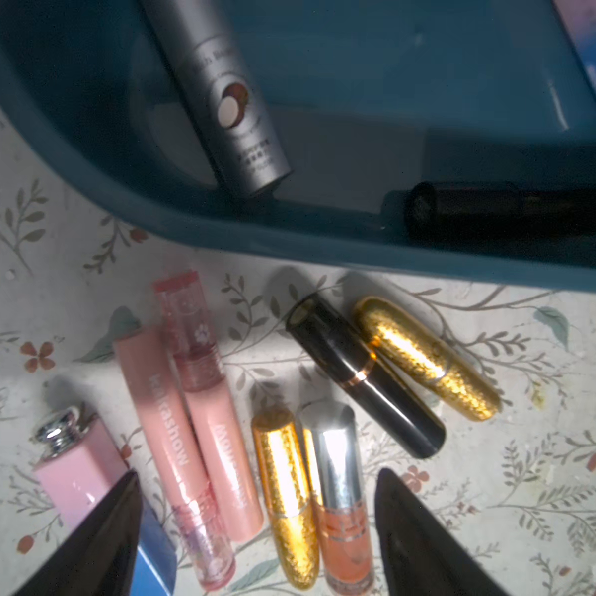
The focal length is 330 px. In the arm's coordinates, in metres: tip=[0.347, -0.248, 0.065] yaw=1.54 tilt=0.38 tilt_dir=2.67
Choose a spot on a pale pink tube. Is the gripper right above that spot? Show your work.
Pale pink tube: at (191, 338)
Where the gripper would land: (240, 424)
Gap right in the picture: about -0.017 m
Gap up in the picture: about 0.033 m
Picture right, in the arm's axes = (cos(yaw), sin(yaw)) = (cos(1.54), sin(1.54)) = (0.031, 1.000)
Picture up, in the arm's axes = (-sin(yaw), cos(yaw)) = (-1.000, 0.031)
Move = gap right * picture right + gap up * picture up = -0.017 * (0.031, 1.000) + 0.033 * (-1.000, 0.031) = (-0.034, -0.016) m
Goal = tip + move = (0.347, -0.248) + (-0.034, -0.016) = (0.313, -0.264) m
Length of the move = sqrt((-0.034)^2 + (-0.016)^2) = 0.038 m
Lined up (within 0.02 m)? 0.038 >= 0.02, so no
